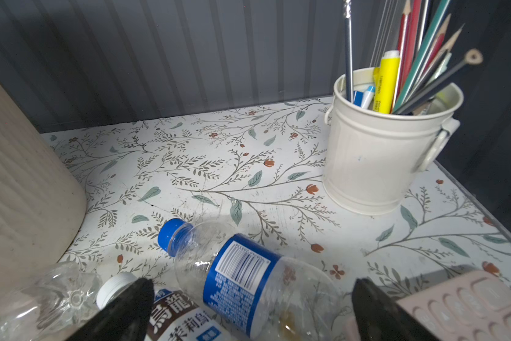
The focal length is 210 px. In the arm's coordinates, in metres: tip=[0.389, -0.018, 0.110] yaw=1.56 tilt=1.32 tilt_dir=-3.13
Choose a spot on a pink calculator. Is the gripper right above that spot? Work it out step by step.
Pink calculator: at (470, 310)
Going straight down, the gripper lands at: (260, 331)
Offset right in the picture ≈ 0.147 m
Offset up in the picture ≈ 0.010 m
Picture right, in the arm's axes = (cos(yaw), sin(yaw)) = (cos(1.56), sin(1.56)) = (0.011, 1.000)
Picture up, in the arm's axes = (-sin(yaw), cos(yaw)) = (-1.000, 0.011)
Move = offset right × picture right + offset up × picture up = 0.147 × (0.011, 1.000) + 0.010 × (-1.000, 0.011) = (-0.008, 0.147) m
Goal = tip + move = (0.389, -0.018) + (-0.008, 0.147) = (0.381, 0.129) m
Distance to move = √((-0.008)² + 0.147²) = 0.147 m
Lined up (within 0.02 m)? 0.147 ≥ 0.02, so no
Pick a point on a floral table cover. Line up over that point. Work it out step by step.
Floral table cover: at (232, 165)
Going straight down, the gripper lands at: (260, 331)
Offset right in the picture ≈ -0.037 m
Offset up in the picture ≈ 0.203 m
Picture right, in the arm's axes = (cos(yaw), sin(yaw)) = (cos(1.56), sin(1.56)) = (0.011, 1.000)
Picture up, in the arm's axes = (-sin(yaw), cos(yaw)) = (-1.000, 0.011)
Move = offset right × picture right + offset up × picture up = -0.037 × (0.011, 1.000) + 0.203 × (-1.000, 0.011) = (-0.203, -0.035) m
Goal = tip + move = (0.389, -0.018) + (-0.203, -0.035) = (0.186, -0.053) m
Distance to move = √((-0.203)² + (-0.035)²) = 0.206 m
Lined up already (within 0.02 m)? 0.206 ≥ 0.02, so no
